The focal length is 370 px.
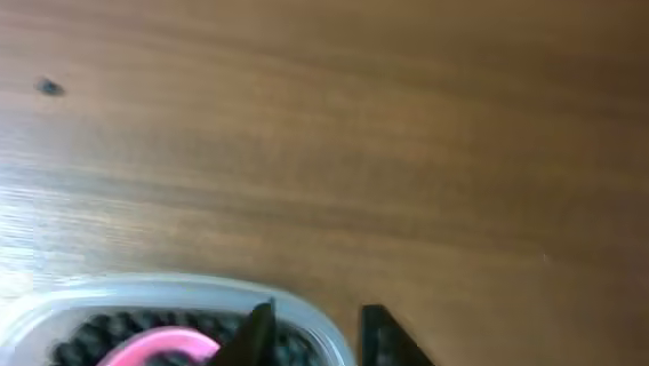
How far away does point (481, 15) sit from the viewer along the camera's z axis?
1.052 ft

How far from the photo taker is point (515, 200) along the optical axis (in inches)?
10.66

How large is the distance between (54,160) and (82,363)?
137 millimetres

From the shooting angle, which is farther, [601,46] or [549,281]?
[601,46]

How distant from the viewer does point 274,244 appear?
24.2cm

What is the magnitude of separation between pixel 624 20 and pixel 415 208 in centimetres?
27.9

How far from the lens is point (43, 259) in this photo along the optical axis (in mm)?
225

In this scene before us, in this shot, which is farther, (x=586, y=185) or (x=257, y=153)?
(x=586, y=185)

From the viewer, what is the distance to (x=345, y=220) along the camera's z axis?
0.253 meters

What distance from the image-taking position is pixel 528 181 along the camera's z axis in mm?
277

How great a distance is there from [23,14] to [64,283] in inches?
8.09

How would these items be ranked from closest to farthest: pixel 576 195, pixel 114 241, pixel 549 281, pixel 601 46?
1. pixel 114 241
2. pixel 549 281
3. pixel 576 195
4. pixel 601 46

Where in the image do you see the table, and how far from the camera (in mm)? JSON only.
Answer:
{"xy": [6, 220], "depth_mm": 229}

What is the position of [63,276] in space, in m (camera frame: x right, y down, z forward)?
(-0.160, 0.057, 0.223)

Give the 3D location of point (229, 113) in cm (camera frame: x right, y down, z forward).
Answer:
(-6.9, -5.0, 26.7)

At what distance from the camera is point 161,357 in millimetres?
179

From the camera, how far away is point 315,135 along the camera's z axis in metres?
0.269

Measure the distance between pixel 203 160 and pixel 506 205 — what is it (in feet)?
0.716
